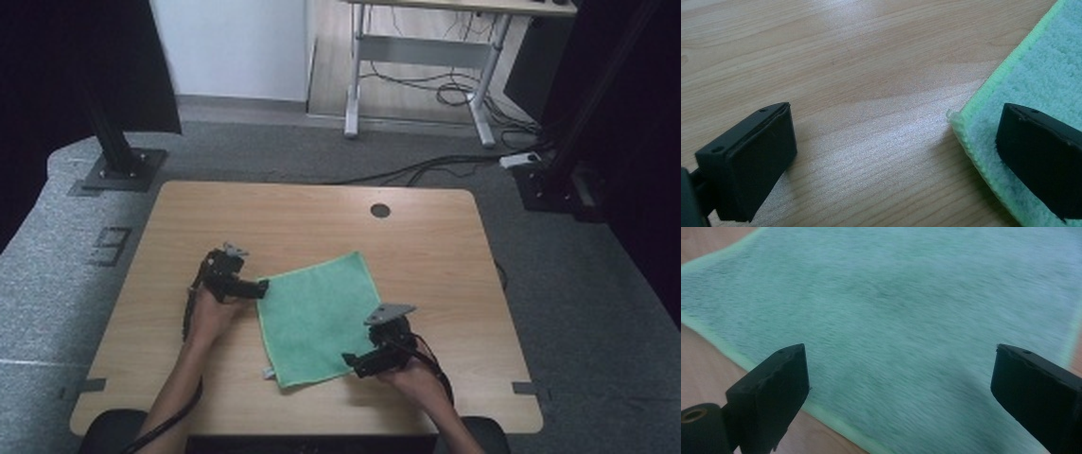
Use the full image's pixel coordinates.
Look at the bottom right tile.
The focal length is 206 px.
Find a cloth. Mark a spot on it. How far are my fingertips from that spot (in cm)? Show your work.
Where the fingertips would meet: pixel (897, 352), depth ≈ 11.2 cm
Cloth: pixel (908, 298), depth ≈ 14.5 cm
Ahead = object depth − fingertip depth = 14.5 − 11.2 = 3.3 cm
Right of the fingertips ≈ 1.0 cm
Down from the fingertips ≈ -3.6 cm
Distance = √(ahead² + right² + down²) = √(3.3² + 1.0² + (-3.6)²) = 5.0 cm
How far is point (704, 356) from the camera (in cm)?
13.4
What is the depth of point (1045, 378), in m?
0.065
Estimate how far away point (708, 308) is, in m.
0.150
